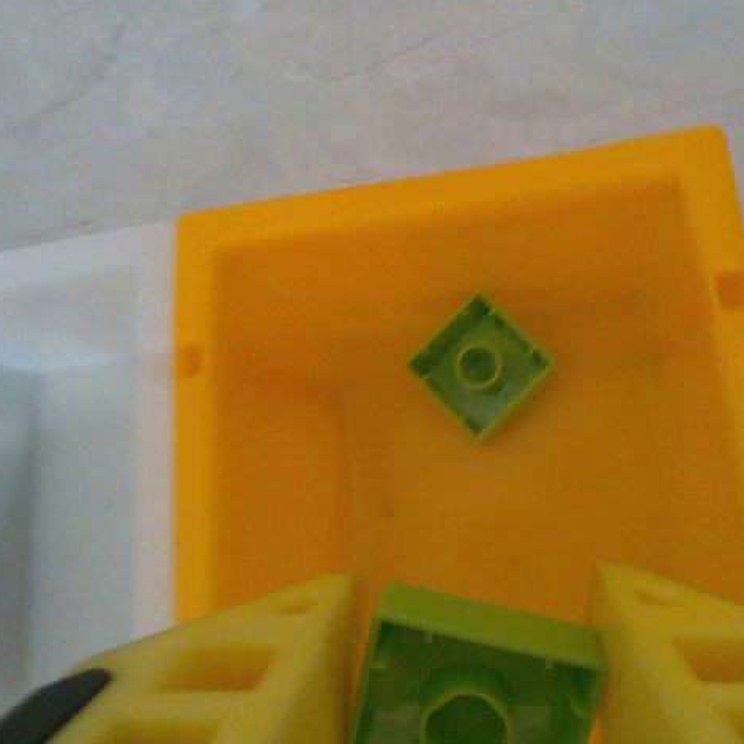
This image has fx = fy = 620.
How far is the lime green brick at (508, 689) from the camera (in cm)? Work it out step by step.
Actual size ≈ 3.1 cm
Edge pixels: (364, 660), (597, 708)
Size in pixels = √((597 - 364)² + (708 - 660)²) = 238 px
Distance from the camera = focal length × actual size / size in pixels = 620 × 3.1 / 238 = 8.1 cm
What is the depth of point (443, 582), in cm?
19.0
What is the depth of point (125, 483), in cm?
21.8
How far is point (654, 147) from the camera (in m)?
0.122
